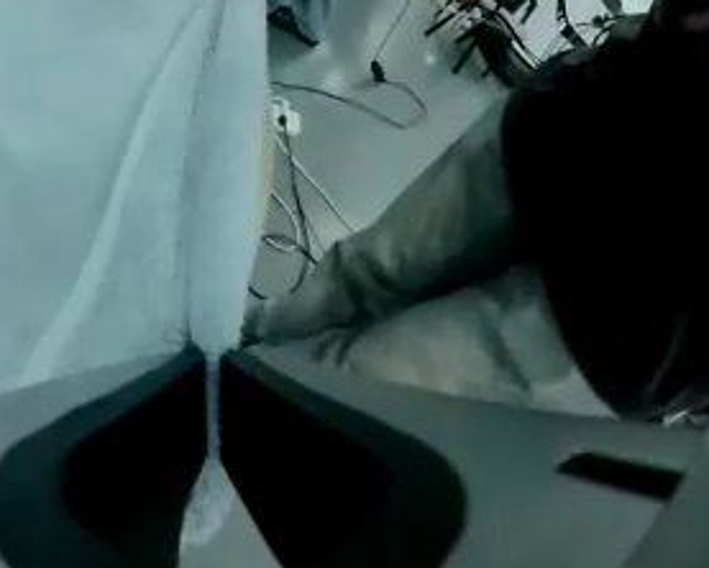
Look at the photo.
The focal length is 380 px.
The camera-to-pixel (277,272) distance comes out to 1052 millimetres.
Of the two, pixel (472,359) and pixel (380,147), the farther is pixel (380,147).
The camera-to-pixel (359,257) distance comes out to 617 millimetres.
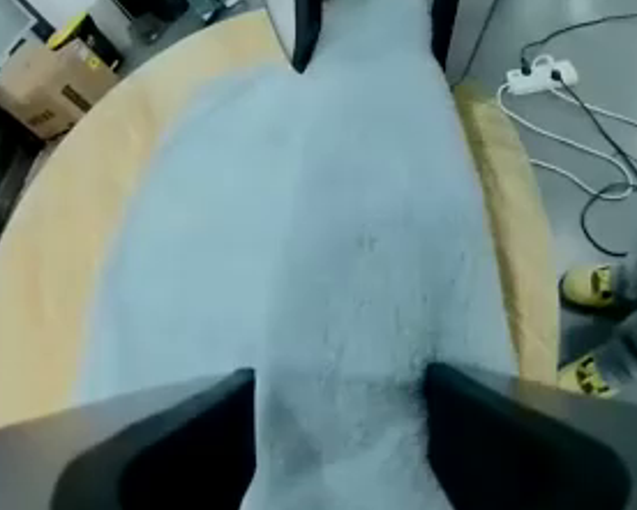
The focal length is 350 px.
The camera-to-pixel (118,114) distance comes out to 361 millimetres.
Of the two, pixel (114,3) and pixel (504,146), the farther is pixel (114,3).
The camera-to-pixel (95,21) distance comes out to 2201 millimetres.
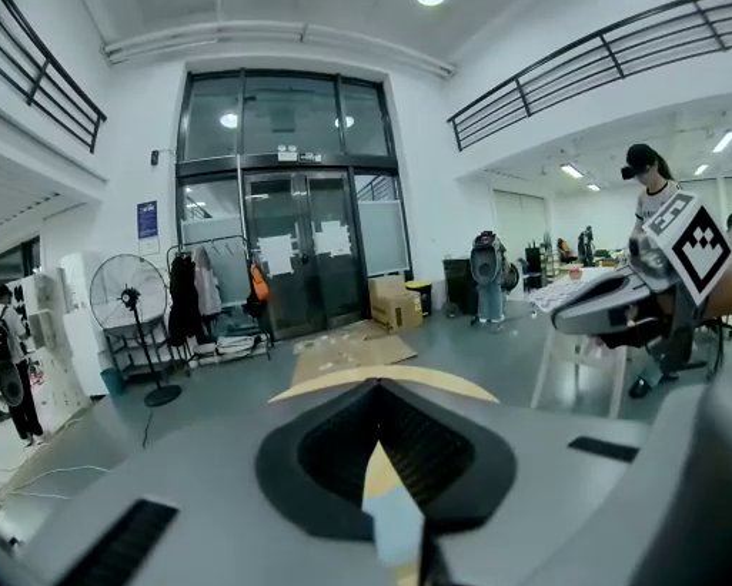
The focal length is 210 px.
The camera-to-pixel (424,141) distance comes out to 3257 millimetres.
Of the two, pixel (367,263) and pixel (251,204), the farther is pixel (367,263).
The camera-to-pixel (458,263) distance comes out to 2941 millimetres.
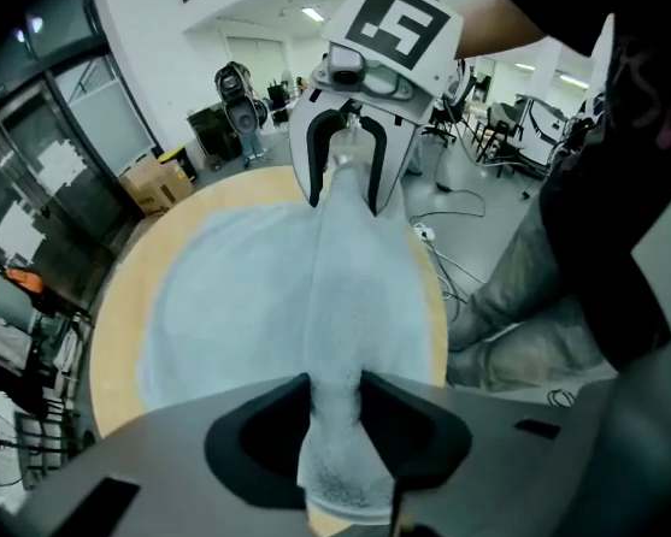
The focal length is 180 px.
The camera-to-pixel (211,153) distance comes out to 2132 millimetres.
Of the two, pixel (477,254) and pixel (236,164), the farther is pixel (236,164).
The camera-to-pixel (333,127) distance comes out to 162 millimetres.
